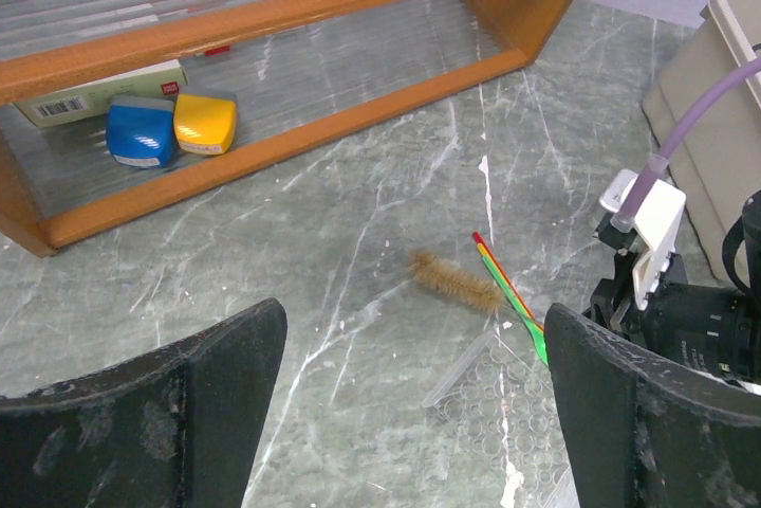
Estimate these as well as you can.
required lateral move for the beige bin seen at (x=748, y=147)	Right
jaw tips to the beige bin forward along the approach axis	10.4 inches
